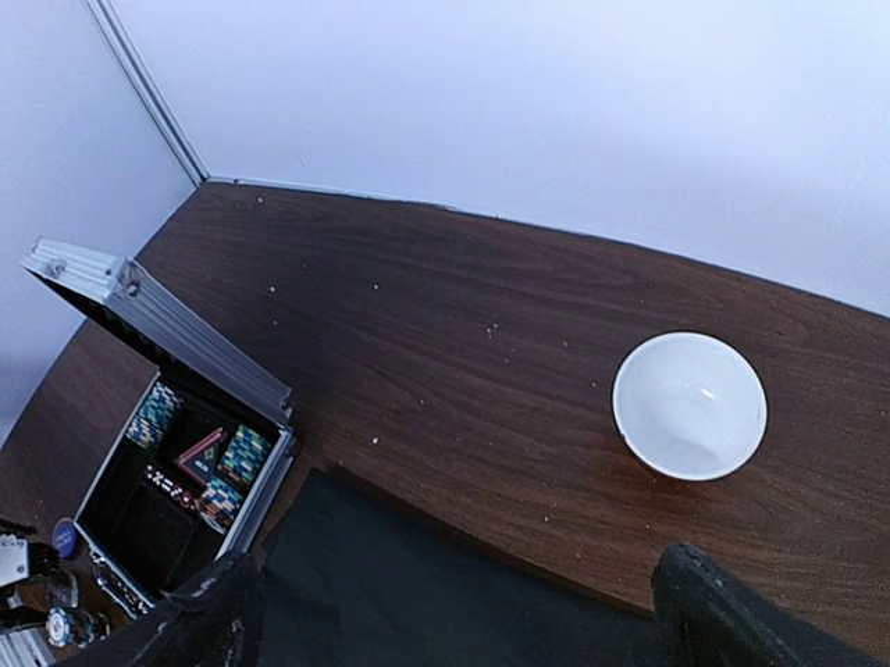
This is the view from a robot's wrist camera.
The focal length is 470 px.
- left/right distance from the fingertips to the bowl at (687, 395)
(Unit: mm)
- Estimate: 183 mm to the right.
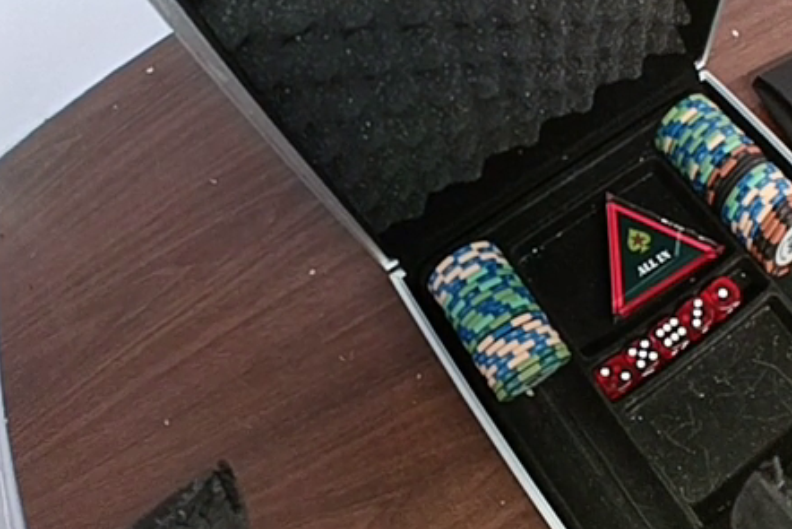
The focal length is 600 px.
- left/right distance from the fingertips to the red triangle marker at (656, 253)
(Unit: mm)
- Estimate: 84 mm to the right.
